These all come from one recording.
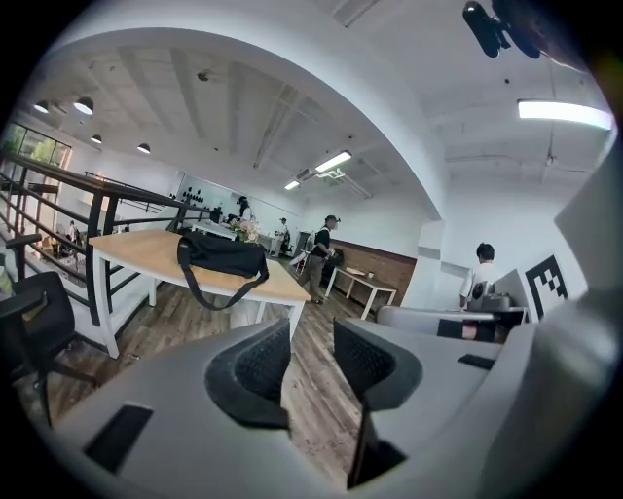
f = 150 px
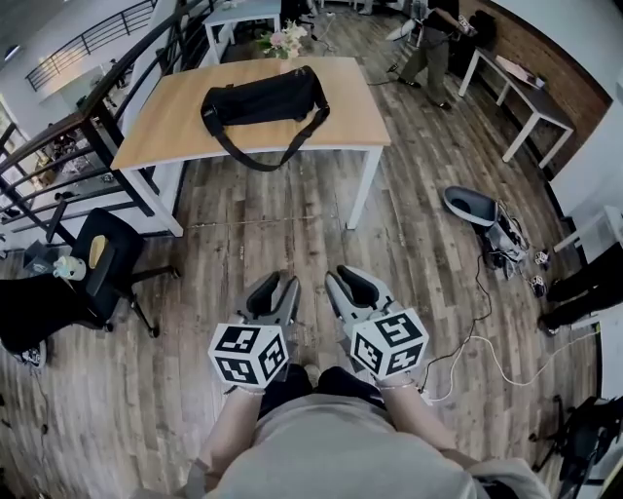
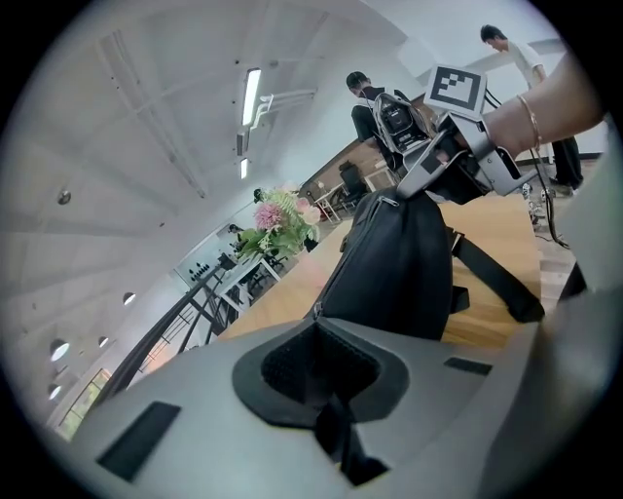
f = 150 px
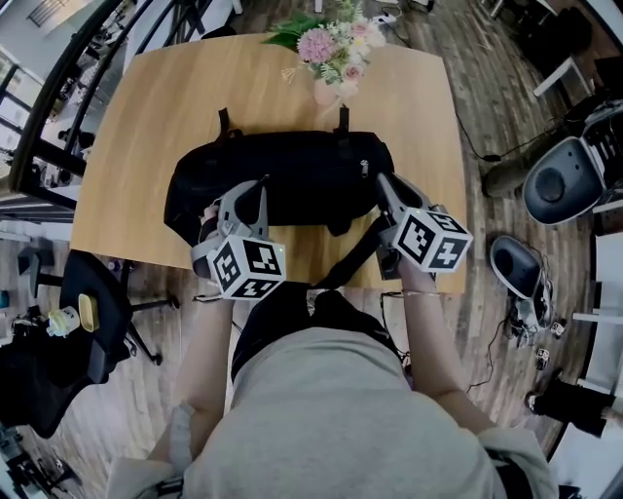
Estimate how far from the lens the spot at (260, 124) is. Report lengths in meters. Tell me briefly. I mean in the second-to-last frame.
Looks like 2.63 m.
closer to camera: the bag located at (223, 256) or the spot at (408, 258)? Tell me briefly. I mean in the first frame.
The bag located at (223, 256), I think.
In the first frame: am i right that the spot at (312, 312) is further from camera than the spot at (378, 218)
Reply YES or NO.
NO.
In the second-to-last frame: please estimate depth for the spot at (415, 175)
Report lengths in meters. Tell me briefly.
0.15 m or so.
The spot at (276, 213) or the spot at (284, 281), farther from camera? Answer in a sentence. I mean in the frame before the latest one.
That's the spot at (284, 281).
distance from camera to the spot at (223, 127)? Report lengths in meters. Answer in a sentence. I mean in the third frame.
The spot at (223, 127) sits about 2.44 m away.
